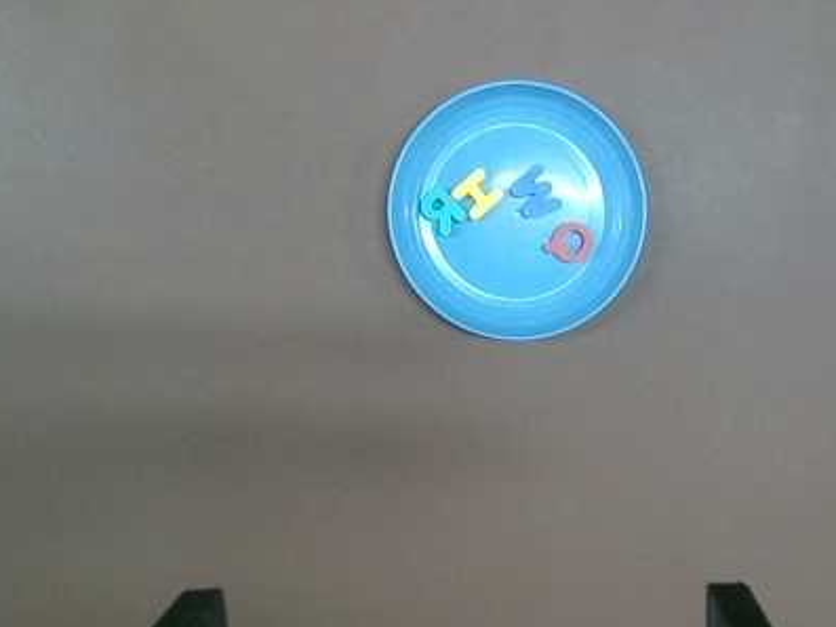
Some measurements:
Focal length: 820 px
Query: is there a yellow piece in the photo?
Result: yes, there's one
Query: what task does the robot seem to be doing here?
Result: maybe sorting or picking up toy letters
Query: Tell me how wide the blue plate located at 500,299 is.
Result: 20.0 centimeters
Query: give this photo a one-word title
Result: letters
